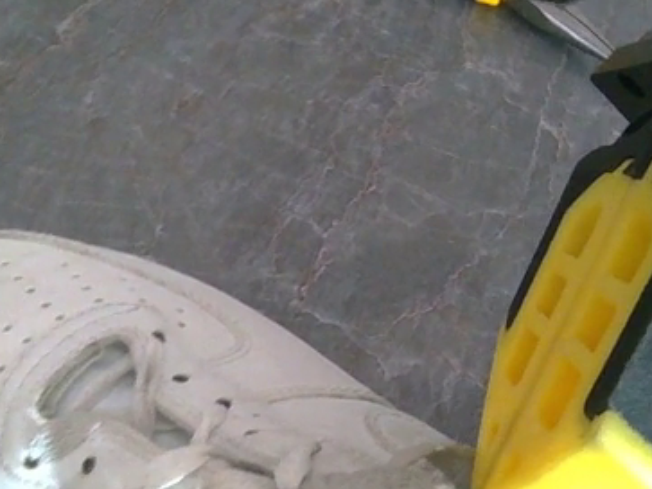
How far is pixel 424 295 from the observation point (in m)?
0.264

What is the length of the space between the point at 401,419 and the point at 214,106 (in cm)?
17.5

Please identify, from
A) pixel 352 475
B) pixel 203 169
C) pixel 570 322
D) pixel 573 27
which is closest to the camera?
pixel 570 322

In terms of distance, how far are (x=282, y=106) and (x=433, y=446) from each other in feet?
0.594

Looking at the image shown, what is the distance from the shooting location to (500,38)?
0.339m

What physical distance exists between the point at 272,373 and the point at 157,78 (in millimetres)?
173

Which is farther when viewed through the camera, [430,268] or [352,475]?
[430,268]

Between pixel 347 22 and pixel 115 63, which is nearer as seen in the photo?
pixel 115 63

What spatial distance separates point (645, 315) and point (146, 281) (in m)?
0.147

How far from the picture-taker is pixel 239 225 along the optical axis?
0.274 meters

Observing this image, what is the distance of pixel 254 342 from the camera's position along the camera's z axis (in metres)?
0.196

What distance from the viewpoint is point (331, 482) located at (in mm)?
132

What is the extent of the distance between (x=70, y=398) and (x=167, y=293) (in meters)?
0.047

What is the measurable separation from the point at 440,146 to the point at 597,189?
0.601 ft

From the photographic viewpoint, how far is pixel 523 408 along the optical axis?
11.3cm

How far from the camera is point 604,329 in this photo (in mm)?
99

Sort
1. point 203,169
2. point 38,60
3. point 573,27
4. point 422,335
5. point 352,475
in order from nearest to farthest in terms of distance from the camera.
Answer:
point 352,475, point 422,335, point 203,169, point 38,60, point 573,27

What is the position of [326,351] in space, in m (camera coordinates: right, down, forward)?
(0.000, 0.038, 0.249)

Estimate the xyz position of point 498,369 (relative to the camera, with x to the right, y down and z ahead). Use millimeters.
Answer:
(32, 23, 129)

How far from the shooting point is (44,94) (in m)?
0.300

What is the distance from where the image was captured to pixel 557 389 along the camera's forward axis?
4.11 inches

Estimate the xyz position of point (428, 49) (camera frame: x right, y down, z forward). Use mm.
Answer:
(47, -89, 332)

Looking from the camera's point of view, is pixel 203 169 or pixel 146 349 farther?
pixel 203 169
